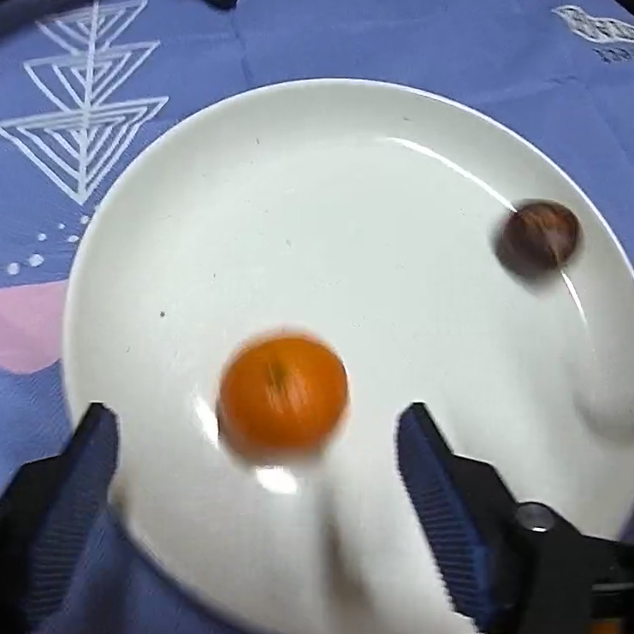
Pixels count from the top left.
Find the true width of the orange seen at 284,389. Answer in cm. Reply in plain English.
About 4.3 centimeters across.
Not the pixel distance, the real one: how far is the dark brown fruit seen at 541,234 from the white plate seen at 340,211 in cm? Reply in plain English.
About 9.7 centimeters.
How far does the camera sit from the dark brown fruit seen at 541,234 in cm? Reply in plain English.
I'd estimate 21.8 centimeters.
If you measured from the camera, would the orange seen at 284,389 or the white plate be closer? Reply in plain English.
The nearer one is the orange.
